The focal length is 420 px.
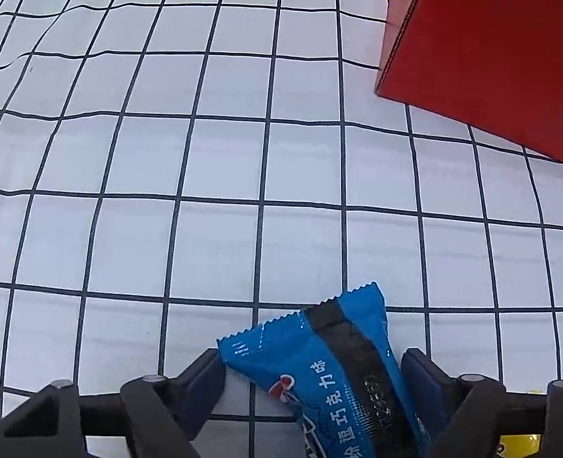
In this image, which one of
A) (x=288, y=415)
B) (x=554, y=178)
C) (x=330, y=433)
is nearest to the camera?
(x=330, y=433)

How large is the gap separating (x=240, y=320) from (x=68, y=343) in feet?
0.25

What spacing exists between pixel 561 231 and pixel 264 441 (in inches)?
7.45

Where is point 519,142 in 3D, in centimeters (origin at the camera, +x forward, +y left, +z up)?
(21.4, -13.8, 5.3)

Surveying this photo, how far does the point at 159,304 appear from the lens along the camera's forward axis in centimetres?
16.7

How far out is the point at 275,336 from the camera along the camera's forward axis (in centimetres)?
13.9

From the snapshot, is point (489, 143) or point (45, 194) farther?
point (489, 143)

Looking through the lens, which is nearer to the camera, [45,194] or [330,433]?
[330,433]

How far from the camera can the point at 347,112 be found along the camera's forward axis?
21.1 cm

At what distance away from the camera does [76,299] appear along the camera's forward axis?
164 millimetres

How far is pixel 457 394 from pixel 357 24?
0.734 ft

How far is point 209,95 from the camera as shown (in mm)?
209

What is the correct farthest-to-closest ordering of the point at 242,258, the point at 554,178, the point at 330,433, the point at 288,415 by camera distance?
the point at 554,178 → the point at 242,258 → the point at 288,415 → the point at 330,433

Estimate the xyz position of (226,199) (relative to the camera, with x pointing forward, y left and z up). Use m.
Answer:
(0.187, 0.025, 0.013)

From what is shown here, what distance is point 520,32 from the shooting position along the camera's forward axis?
14.5 centimetres

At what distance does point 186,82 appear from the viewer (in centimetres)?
21.1

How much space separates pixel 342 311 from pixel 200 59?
15.9 cm

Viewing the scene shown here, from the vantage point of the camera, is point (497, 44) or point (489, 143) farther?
point (489, 143)

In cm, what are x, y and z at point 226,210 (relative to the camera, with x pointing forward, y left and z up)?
(18.5, 2.5, 0.8)

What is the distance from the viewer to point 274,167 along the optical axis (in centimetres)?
19.5

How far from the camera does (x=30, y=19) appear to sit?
0.23 metres

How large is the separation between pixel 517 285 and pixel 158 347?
6.68 inches

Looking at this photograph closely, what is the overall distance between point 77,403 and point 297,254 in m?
0.12
